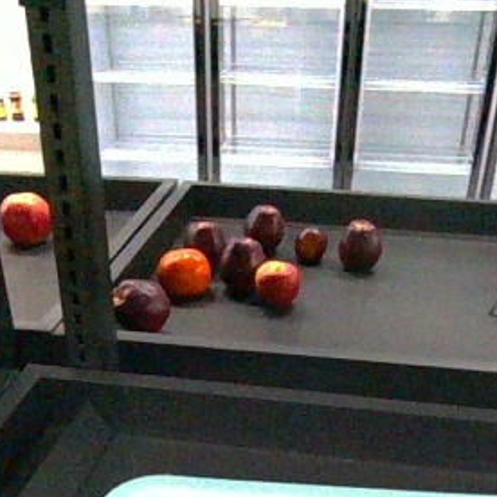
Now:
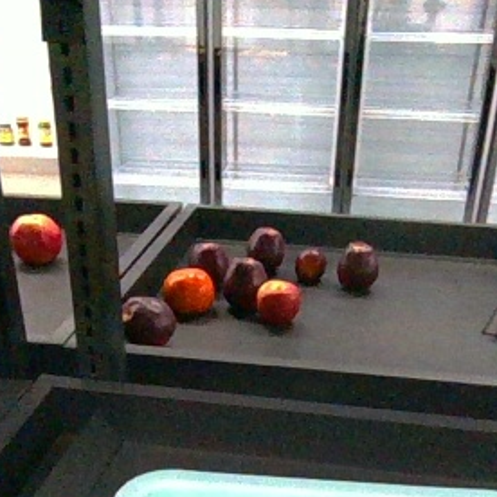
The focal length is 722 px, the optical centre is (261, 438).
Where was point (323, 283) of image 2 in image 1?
[324, 263]
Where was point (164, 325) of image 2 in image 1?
[158, 309]
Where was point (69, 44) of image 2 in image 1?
[48, 8]
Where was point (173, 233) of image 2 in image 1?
[168, 211]
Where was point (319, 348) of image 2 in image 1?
[321, 333]
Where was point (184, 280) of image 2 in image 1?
[179, 261]
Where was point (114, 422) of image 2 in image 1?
[105, 413]
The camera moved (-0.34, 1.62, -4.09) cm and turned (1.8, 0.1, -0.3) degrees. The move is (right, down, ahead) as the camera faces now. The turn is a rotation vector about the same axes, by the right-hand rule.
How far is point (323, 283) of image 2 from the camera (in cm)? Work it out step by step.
Match in image 1: (324, 263)
Lens distortion: small
Corrected for the turn = (324, 263) rotated by (-1.8, -0.1, 0.3) degrees = (323, 287)
Disparity in y = 287 - 283 = 4 px, too small to triangulate
Depth ≈ 140.1 cm
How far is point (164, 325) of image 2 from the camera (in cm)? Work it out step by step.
Match in image 1: (158, 309)
Lens distortion: small
Corrected for the turn = (158, 309) rotated by (-1.8, -0.1, 0.3) degrees = (158, 332)
Disparity in y = 332 - 325 = 7 px, too small to triangulate
Depth ≈ 109.7 cm
